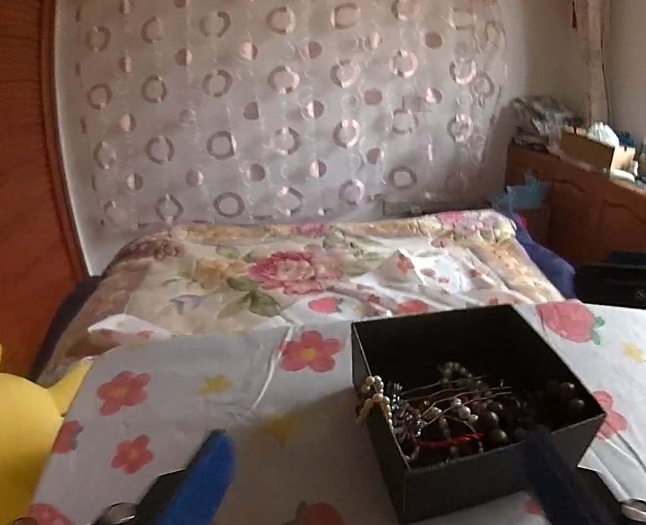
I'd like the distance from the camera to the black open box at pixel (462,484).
16.6 cm
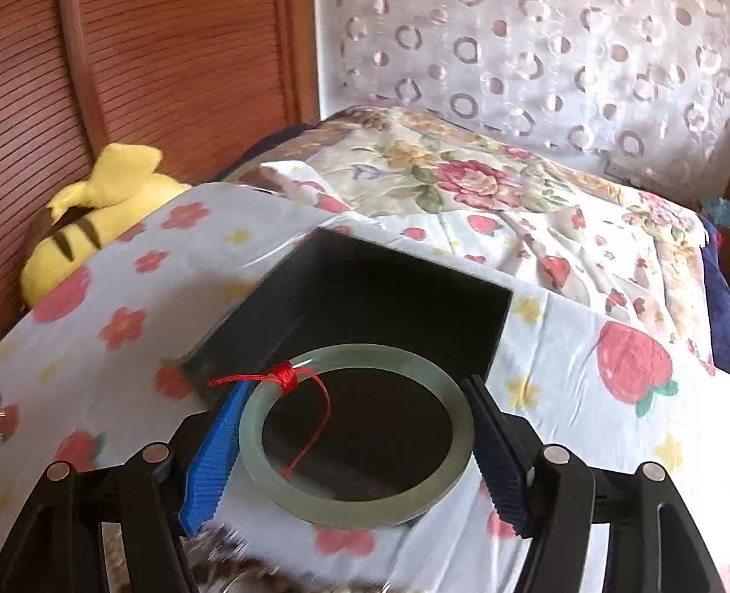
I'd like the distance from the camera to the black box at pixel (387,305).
23.1 cm
